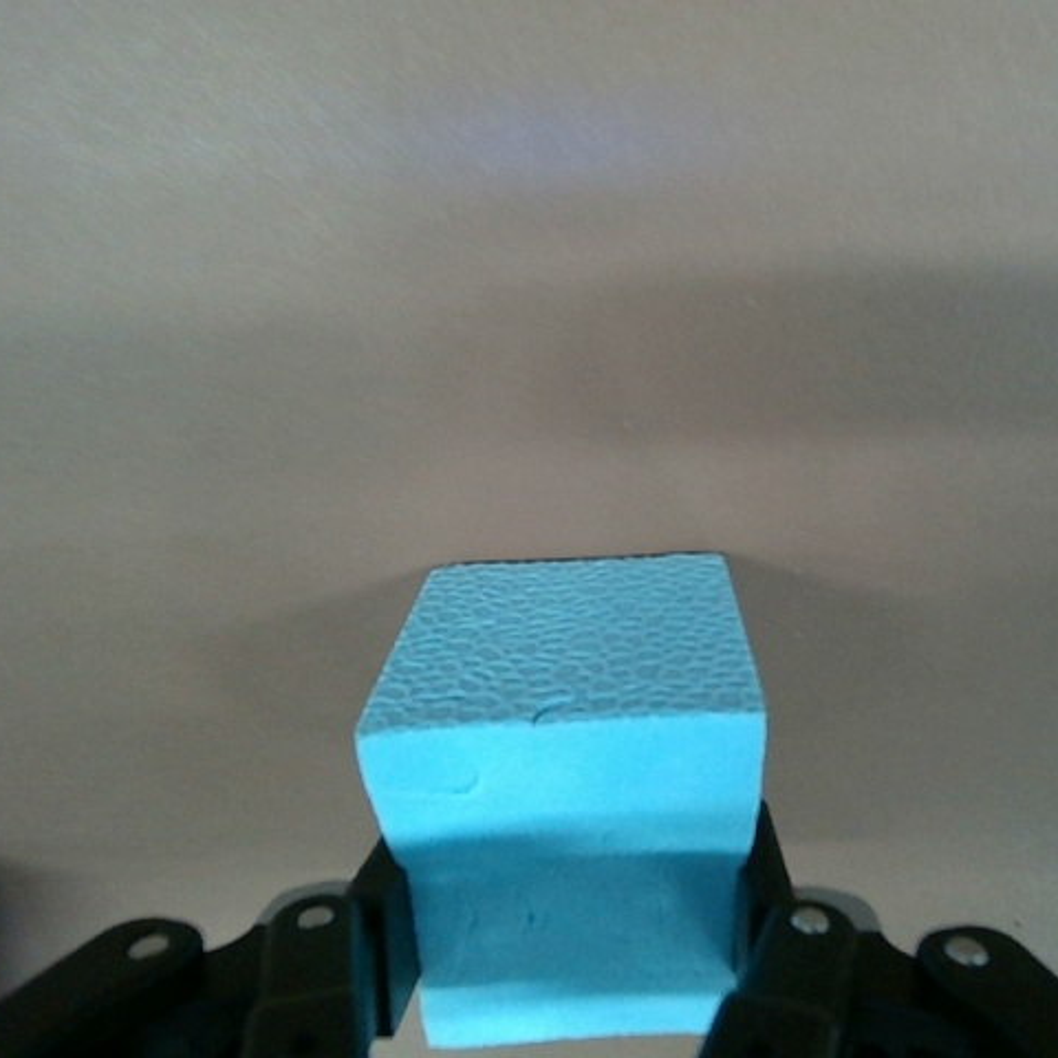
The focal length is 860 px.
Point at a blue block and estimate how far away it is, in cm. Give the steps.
Pixel: (560, 732)
Opposite edges: (374, 811), (759, 787)
Size in pixels = √((759 − 374)² + (811 − 787)²) = 386 px
True size ≈ 5.6 cm
Depth = focal length × true size ÷ size in pixels = 860 × 5.6 ÷ 386 = 12.5 cm
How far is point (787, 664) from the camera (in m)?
0.186
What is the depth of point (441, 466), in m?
0.168
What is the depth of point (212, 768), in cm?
19.1
